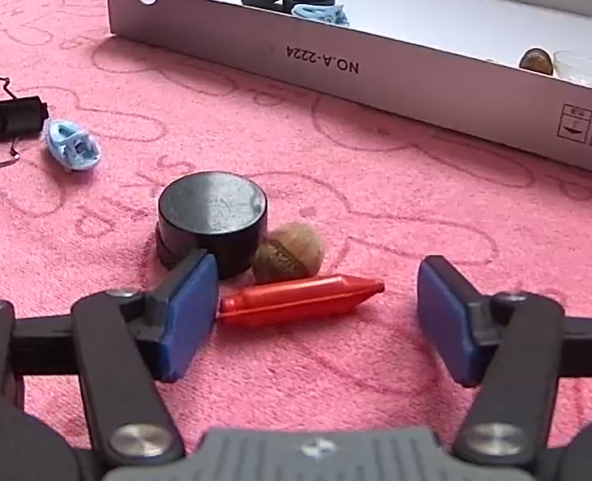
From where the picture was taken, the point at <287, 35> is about 26.4 cm away.
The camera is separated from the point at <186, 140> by 24.2 cm.
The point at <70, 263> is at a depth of 18.4 cm.
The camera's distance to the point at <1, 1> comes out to 40.5 cm.
